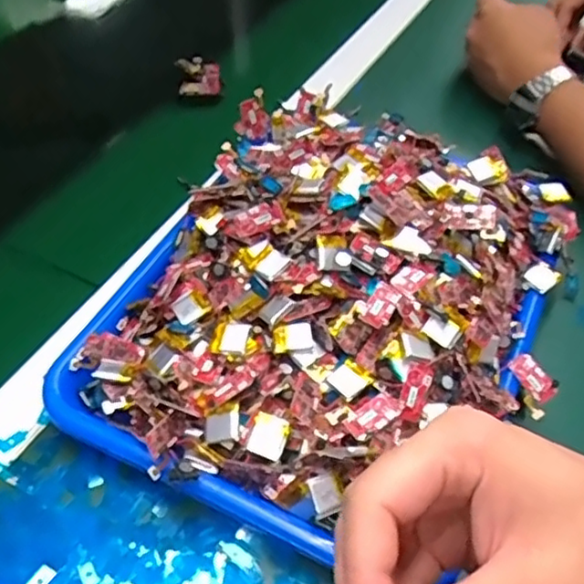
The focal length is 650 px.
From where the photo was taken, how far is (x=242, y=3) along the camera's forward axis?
1.213 metres

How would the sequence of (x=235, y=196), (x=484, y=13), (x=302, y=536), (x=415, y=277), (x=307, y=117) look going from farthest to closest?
(x=484, y=13), (x=307, y=117), (x=235, y=196), (x=415, y=277), (x=302, y=536)

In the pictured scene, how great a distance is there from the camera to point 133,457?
1.145ft

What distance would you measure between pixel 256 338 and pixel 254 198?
3.85 inches

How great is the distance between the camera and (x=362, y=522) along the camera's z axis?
20.2cm

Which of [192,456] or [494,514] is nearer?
[494,514]

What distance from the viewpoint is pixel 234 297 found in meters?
0.390

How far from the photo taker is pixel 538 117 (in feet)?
1.829

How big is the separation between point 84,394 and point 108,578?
0.342 ft

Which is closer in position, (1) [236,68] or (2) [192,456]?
(2) [192,456]

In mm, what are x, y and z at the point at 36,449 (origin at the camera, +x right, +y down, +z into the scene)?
(-149, 92, 381)

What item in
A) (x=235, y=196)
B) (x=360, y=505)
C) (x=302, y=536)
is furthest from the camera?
(x=235, y=196)

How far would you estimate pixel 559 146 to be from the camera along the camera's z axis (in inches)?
21.63

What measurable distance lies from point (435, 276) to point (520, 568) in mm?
205

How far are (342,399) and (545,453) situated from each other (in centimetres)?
13.6

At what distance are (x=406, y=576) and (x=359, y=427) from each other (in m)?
0.097

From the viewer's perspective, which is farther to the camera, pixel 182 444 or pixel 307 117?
pixel 307 117

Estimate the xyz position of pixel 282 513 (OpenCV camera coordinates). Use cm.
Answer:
(-0.5, 11.3, 33.4)

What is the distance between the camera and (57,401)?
0.365m

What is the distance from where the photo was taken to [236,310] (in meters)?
0.388

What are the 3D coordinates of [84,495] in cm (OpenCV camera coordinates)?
(-11.6, 11.4, 36.5)

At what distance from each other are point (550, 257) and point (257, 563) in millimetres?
278

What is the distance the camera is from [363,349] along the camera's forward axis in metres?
0.358
